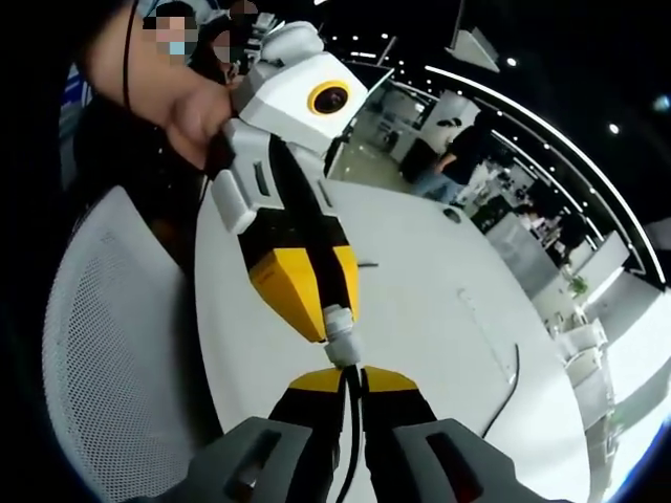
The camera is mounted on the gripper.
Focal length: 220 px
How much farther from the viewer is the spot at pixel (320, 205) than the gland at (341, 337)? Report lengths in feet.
0.1 feet

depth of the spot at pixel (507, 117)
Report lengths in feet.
9.7 feet

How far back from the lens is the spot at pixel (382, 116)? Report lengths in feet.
13.1 feet

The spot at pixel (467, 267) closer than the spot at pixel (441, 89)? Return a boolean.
true

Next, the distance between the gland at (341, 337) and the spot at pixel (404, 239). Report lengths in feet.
1.7 feet

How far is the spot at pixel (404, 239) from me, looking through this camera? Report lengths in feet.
2.0 feet

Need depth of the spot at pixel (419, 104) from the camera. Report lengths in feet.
12.1 feet

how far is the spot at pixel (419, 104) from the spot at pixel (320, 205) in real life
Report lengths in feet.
16.8 feet

